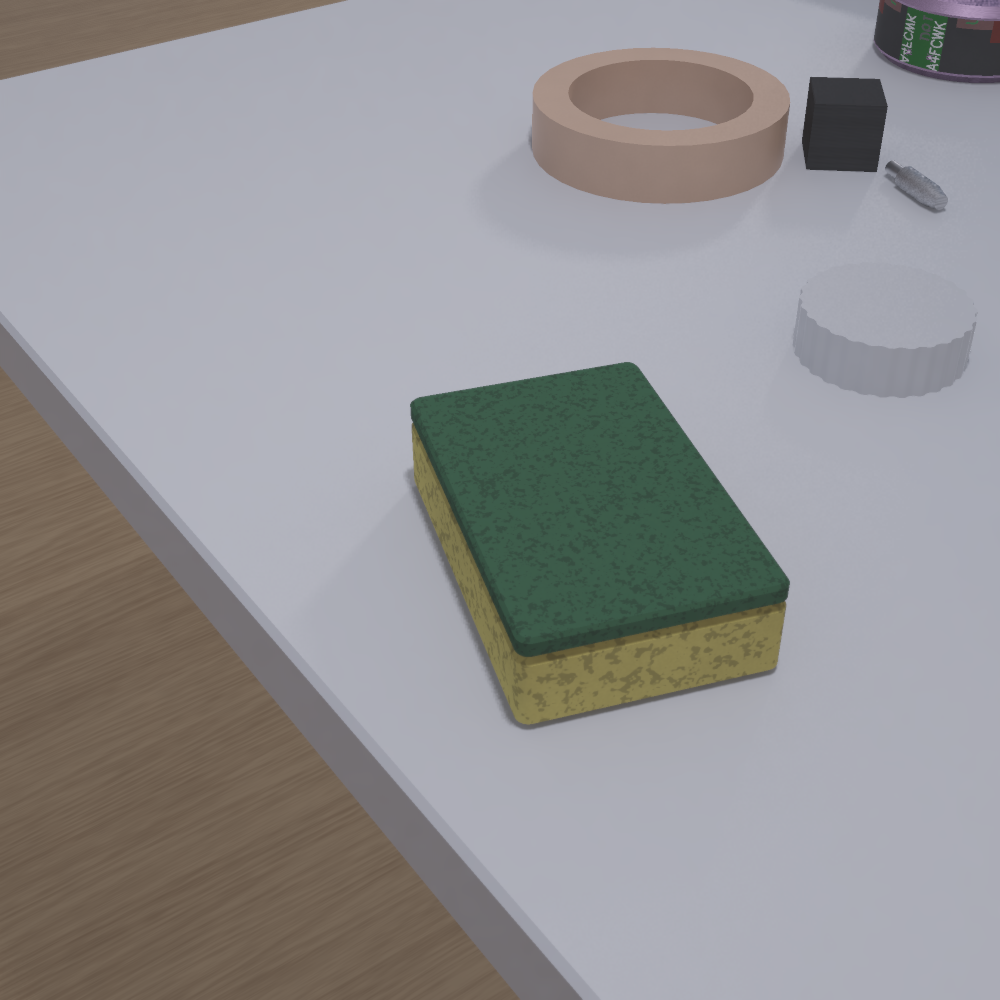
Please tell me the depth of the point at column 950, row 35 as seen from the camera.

around 63.7 cm

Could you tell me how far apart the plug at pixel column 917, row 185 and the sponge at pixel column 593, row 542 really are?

around 28.2 cm

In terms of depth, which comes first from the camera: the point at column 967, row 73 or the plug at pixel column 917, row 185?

the plug at pixel column 917, row 185

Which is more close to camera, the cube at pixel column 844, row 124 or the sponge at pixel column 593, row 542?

the sponge

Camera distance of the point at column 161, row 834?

around 125.1 cm

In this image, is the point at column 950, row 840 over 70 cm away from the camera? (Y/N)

N

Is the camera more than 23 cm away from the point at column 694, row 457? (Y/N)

Y

